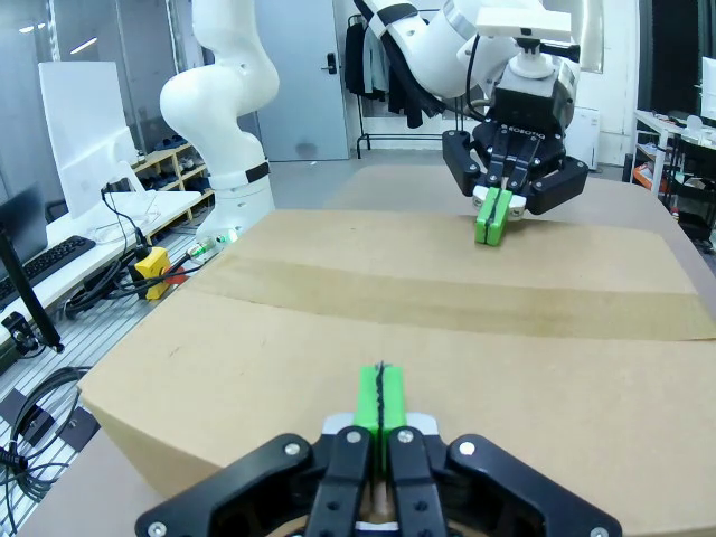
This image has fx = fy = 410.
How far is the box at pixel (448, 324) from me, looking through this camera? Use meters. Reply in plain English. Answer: The distance between the lens and the box at pixel (448, 324) is 0.200 meters.
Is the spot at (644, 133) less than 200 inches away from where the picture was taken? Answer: yep
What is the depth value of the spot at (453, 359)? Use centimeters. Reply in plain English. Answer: The distance from the camera to the spot at (453, 359) is 17.3 centimeters.
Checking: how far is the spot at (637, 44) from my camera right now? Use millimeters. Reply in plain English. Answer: The range from the camera to the spot at (637, 44) is 2540 millimeters.
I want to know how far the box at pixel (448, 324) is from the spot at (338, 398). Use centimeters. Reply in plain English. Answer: The direct distance between the box at pixel (448, 324) and the spot at (338, 398) works out to 7.3 centimeters.
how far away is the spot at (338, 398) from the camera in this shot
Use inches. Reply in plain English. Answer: The spot at (338, 398) is at a depth of 6.2 inches.
